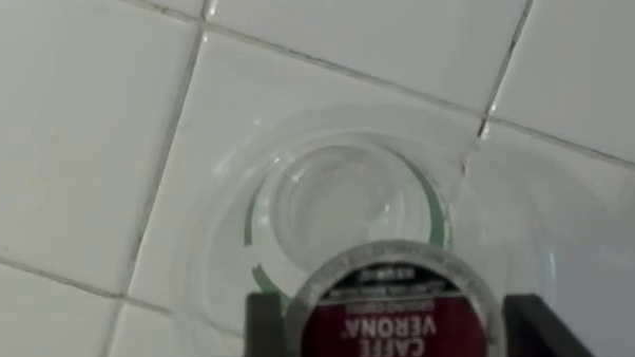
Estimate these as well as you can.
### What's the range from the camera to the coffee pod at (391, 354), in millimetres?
169 millimetres

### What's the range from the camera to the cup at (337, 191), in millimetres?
304 millimetres

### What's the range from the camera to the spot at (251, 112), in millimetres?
300 millimetres

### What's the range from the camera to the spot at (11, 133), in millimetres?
298 millimetres

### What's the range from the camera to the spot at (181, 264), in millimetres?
308 millimetres

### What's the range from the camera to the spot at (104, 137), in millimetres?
300 millimetres

